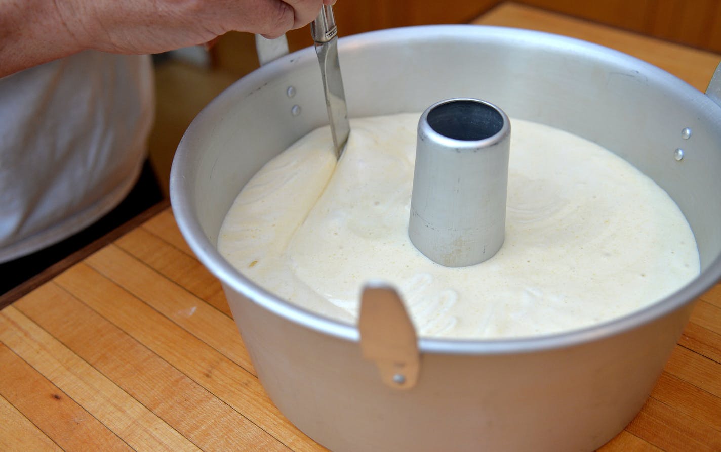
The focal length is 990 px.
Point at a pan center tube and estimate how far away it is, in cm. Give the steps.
Location: (460, 182)
Endpoints: (454, 266), (467, 98)
Size in the image = sqrt((467 - 454)^2 + (266 - 98)^2) = 169 px
Physical size: about 8.2 cm
Distance = focal length * physical size / size in the image = 990 * 8.2 / 169 = 48.0 cm
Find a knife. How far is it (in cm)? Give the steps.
Location: (331, 76)
Endpoints: (322, 6), (339, 157)
Size in the image = sqrt((339 - 322)^2 + (157 - 6)^2) = 152 px
Physical size: about 8.3 cm
Distance = focal length * physical size / size in the image = 990 * 8.3 / 152 = 54.1 cm
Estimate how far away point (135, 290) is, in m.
0.54
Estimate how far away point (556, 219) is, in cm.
52.2
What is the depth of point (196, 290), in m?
0.54
